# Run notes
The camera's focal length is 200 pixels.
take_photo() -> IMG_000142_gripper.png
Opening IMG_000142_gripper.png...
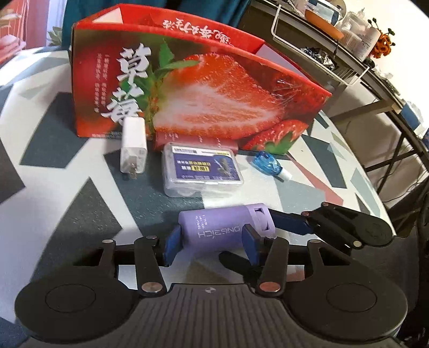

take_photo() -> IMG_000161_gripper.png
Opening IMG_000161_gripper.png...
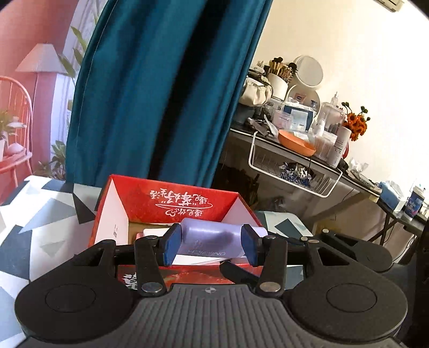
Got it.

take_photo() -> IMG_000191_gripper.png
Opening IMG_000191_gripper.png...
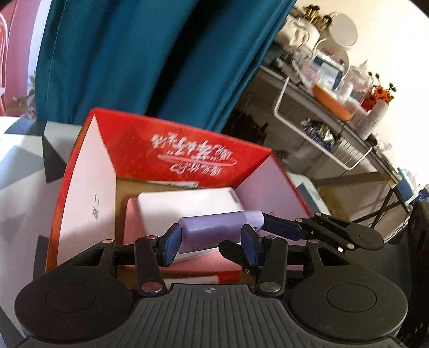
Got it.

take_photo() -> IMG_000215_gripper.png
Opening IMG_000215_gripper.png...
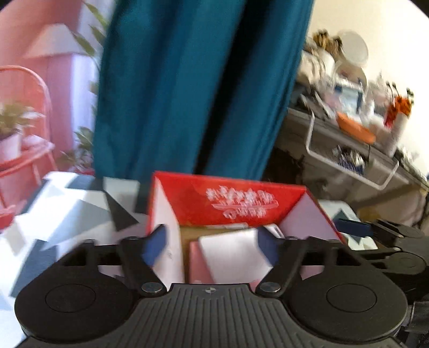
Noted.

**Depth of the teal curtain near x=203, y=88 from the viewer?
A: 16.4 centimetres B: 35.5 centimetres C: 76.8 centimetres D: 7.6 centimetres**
B: 35.5 centimetres

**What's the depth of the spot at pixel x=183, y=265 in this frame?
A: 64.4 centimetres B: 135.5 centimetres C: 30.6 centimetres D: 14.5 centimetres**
C: 30.6 centimetres

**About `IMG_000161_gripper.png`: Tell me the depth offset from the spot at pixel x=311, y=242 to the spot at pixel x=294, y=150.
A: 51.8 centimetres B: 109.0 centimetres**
A: 51.8 centimetres

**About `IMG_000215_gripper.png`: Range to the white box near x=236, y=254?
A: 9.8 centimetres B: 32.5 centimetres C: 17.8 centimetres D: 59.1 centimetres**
B: 32.5 centimetres

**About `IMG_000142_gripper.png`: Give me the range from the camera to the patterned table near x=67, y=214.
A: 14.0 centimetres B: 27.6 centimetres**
A: 14.0 centimetres

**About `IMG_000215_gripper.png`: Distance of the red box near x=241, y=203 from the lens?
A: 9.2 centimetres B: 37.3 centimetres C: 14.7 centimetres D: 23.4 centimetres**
B: 37.3 centimetres

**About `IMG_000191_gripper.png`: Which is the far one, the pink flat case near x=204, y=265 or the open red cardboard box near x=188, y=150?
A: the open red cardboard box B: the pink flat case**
A: the open red cardboard box

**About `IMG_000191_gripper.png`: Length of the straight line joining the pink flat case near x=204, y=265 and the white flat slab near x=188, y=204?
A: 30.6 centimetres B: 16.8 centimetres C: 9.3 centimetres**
C: 9.3 centimetres

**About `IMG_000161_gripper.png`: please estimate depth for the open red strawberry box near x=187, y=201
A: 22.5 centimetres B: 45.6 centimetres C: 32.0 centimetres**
B: 45.6 centimetres

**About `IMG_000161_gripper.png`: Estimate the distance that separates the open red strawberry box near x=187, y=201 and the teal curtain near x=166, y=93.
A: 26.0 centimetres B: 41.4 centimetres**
A: 26.0 centimetres

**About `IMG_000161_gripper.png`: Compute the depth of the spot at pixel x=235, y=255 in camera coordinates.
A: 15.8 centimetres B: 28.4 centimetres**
A: 15.8 centimetres

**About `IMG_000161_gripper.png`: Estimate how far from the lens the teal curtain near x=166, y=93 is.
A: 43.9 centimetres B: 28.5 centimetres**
A: 43.9 centimetres

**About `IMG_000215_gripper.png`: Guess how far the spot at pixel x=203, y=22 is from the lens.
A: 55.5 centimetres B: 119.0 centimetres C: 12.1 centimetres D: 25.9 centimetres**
D: 25.9 centimetres

